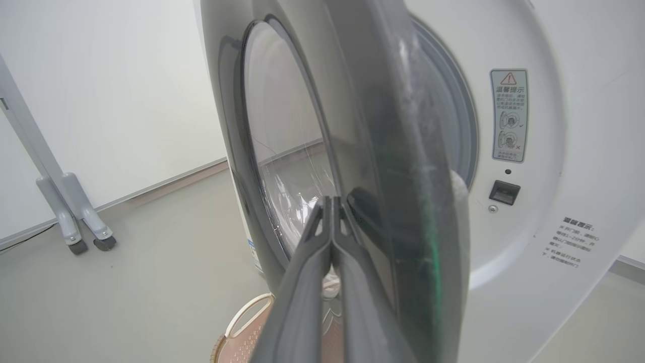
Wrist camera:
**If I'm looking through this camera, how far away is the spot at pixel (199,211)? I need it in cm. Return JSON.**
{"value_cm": 99.6}

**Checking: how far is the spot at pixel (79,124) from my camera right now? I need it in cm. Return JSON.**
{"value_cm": 81.5}

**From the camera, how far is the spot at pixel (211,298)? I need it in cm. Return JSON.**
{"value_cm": 64.2}

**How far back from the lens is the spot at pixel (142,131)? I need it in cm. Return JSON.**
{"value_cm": 89.5}

